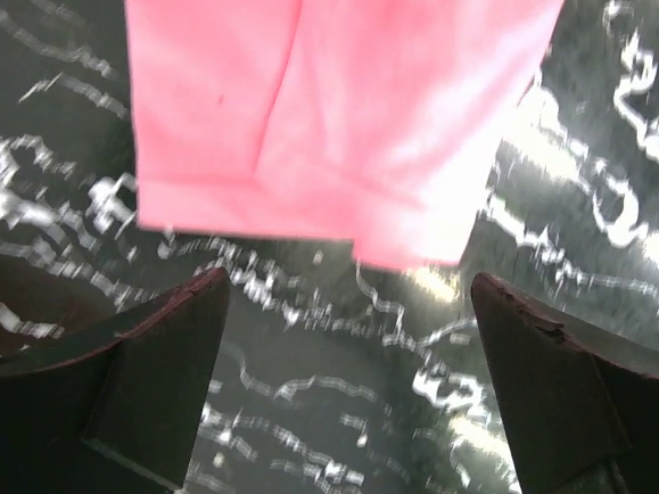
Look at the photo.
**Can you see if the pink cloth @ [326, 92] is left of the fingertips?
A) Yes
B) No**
A)

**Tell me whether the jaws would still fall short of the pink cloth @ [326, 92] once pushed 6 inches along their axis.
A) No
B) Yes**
A)

